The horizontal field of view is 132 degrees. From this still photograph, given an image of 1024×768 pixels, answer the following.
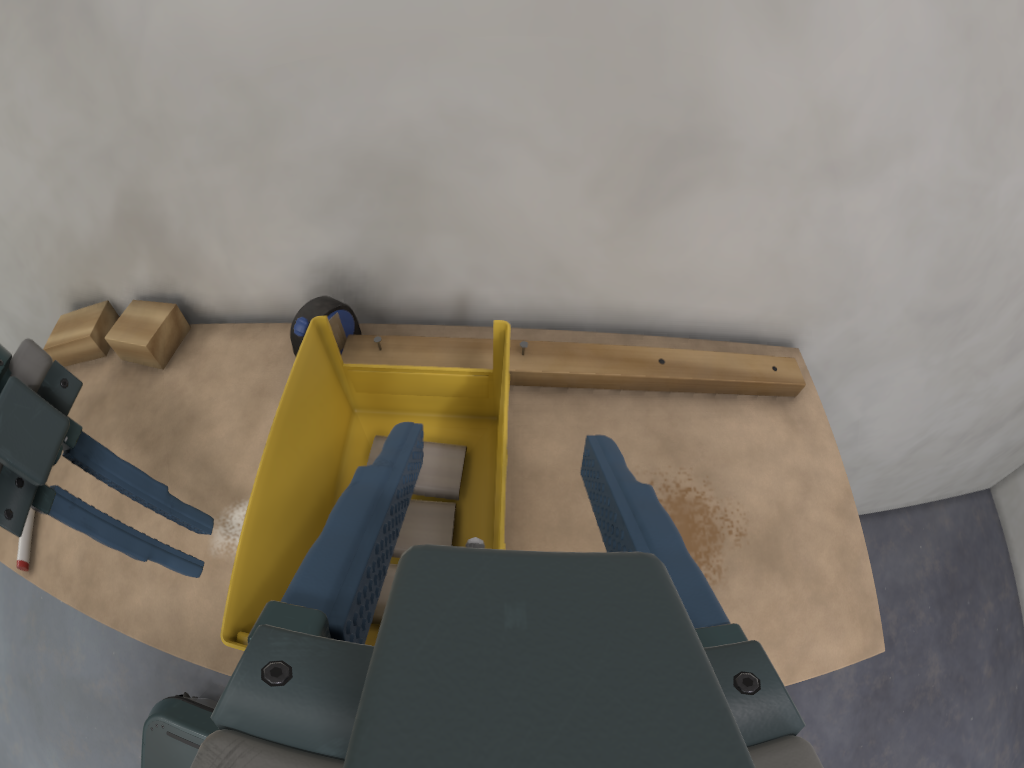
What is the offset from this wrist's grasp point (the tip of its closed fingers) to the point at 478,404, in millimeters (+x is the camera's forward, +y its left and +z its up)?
(224, 26, 7)

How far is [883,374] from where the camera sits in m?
0.54

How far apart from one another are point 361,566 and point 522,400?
0.34 metres

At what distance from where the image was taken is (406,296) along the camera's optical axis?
1.503 ft

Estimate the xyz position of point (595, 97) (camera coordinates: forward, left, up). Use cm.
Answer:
(28.4, -6.3, 21.7)

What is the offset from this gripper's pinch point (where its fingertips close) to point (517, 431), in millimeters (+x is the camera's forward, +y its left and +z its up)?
(236, -8, -19)

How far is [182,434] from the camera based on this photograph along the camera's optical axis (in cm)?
37.7

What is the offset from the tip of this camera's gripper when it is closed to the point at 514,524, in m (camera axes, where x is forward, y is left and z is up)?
(0.183, -0.005, -0.090)

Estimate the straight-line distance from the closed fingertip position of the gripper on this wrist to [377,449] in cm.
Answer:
23.4

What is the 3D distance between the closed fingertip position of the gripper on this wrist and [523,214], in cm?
27.3

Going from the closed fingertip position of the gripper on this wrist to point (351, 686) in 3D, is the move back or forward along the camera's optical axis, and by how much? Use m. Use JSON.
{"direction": "back", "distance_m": 0.120}

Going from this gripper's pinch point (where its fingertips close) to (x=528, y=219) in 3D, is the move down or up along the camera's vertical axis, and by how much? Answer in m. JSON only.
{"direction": "up", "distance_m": 0.173}

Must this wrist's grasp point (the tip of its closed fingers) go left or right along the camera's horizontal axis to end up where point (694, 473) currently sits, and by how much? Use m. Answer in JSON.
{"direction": "right", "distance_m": 0.173}

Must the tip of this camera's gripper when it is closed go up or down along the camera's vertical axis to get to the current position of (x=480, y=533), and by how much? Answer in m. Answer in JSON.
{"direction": "down", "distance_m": 0.095}

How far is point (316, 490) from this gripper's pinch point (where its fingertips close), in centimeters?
21.7

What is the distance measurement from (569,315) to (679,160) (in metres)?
0.21

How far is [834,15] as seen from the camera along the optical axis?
189 mm

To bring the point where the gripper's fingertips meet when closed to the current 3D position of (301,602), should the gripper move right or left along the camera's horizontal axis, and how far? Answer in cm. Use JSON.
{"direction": "left", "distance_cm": 3.7}

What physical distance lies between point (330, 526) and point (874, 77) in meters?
0.47

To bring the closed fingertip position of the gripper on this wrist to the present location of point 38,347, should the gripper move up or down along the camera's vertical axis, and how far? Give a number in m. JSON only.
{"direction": "up", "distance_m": 0.041}
